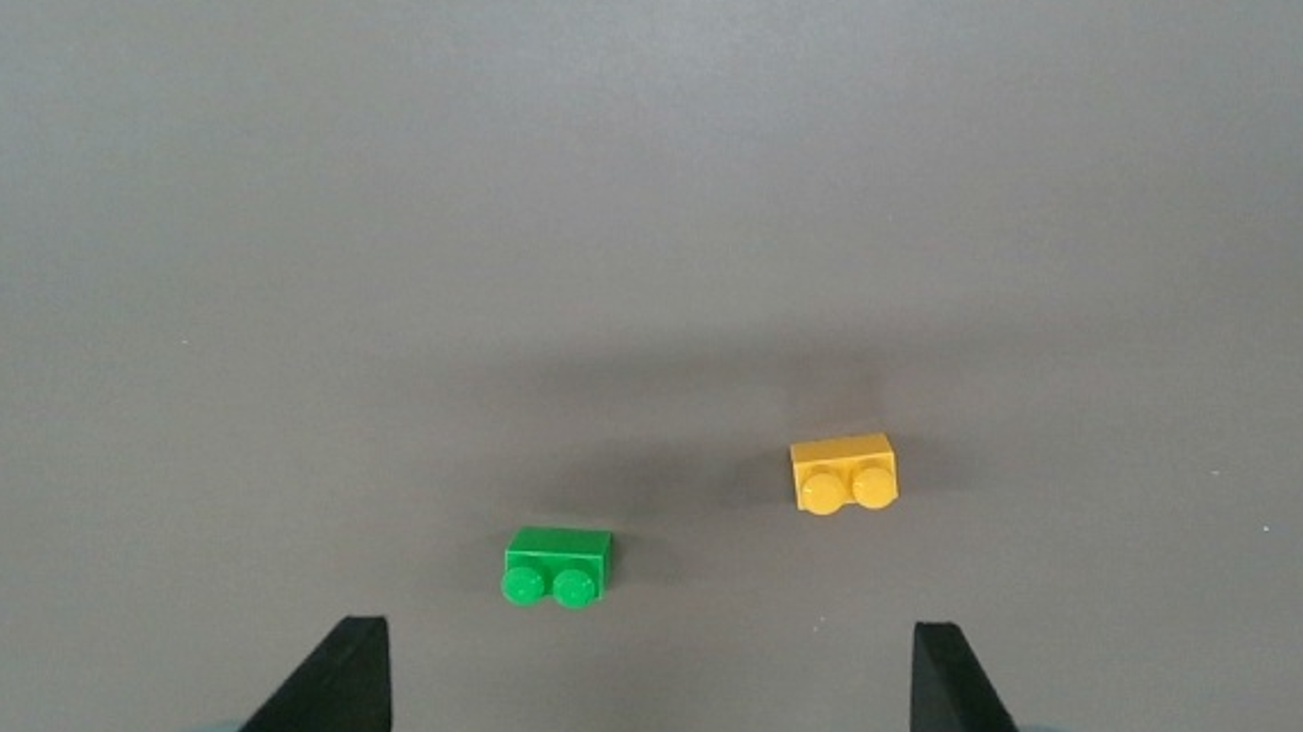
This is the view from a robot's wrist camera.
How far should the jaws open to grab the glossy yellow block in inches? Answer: About 1.7 inches.
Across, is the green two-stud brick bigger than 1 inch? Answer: Yes.
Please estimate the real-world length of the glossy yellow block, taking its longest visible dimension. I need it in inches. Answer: About 2.4 inches.
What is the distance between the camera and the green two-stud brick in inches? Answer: About 21.9 inches.
